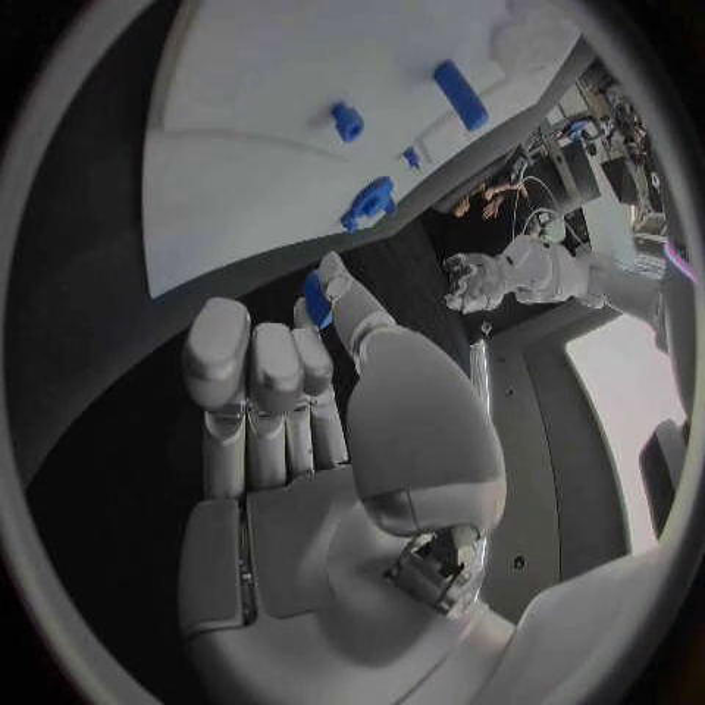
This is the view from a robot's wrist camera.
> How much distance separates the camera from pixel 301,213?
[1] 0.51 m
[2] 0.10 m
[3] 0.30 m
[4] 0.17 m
4
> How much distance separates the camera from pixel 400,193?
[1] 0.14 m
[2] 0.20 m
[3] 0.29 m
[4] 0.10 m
3
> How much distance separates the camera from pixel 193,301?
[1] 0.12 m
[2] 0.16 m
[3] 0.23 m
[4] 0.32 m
2
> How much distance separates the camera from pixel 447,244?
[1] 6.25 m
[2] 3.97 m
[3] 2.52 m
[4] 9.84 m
3
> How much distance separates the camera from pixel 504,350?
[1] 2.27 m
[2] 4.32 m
1
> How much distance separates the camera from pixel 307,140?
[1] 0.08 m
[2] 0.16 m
1
